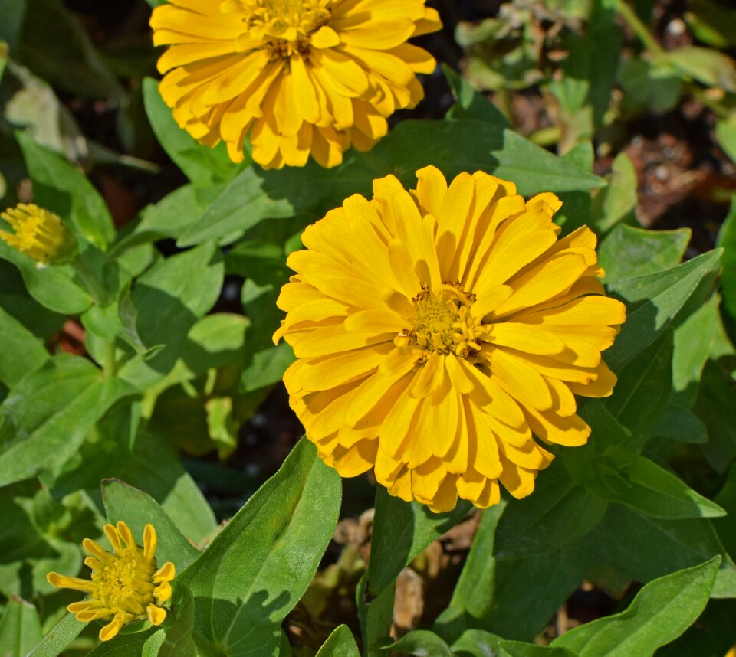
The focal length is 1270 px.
Is the pointed green leaf seen at (647, 616) less than 400 millimetres from the camera? Yes or no?

Yes

What's the depth to the yellow zinnia flower seen at (445, 335)? Use a full sentence.

The estimated depth of the yellow zinnia flower seen at (445, 335) from the camera is 231 millimetres.

How much farther from the viewer is pixel (190, 505) than pixel (411, 256)? Use a full sentence.

The range offset of pixel (190, 505) beyond pixel (411, 256) is 78 millimetres.

How far away does the flower center seen at (443, 322) sit from the point where this was shot? Use a full sentence.

The distance from the camera to the flower center seen at (443, 322) is 232 millimetres.

Could you estimate how far pixel (368, 449) is from the camera? Use a full sentence.

In camera coordinates, pixel (368, 449) has a depth of 231 millimetres.

distance camera pixel (220, 116)
Use a full sentence.

Judging by eye, pixel (220, 116) is 260 millimetres from the camera.

